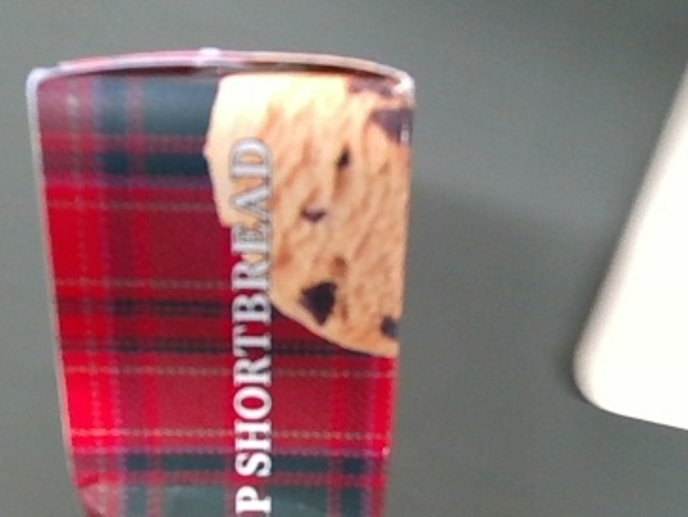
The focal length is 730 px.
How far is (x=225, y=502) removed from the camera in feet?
0.26

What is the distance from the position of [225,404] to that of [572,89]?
16.32 inches

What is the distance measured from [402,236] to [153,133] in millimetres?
28

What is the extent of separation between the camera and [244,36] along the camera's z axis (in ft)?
1.41

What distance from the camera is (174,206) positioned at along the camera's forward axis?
76 millimetres

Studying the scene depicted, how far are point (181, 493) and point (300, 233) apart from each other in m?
0.03

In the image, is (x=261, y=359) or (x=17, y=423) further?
(x=17, y=423)

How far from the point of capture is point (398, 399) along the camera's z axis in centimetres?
48.9

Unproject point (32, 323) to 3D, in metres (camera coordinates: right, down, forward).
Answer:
(-0.202, 0.042, 0.464)

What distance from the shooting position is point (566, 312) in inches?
18.96

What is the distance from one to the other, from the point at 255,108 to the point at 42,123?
0.02 meters

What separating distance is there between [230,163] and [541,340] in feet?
1.44

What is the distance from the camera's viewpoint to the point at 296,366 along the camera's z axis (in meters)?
0.08

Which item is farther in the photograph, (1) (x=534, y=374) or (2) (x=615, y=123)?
(1) (x=534, y=374)

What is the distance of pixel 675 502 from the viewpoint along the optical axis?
52.2 cm

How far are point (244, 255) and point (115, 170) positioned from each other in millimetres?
16

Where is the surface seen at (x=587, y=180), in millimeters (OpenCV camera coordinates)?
(149, -47, 462)

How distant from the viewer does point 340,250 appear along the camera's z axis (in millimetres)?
77

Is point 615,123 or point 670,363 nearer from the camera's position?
point 615,123

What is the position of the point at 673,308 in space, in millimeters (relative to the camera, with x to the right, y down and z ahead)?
(215, 33, 483)

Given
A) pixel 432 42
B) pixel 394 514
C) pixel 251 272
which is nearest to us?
pixel 251 272

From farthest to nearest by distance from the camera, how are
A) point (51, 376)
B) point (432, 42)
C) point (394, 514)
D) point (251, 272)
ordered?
point (394, 514), point (51, 376), point (432, 42), point (251, 272)

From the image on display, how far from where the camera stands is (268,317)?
0.254ft
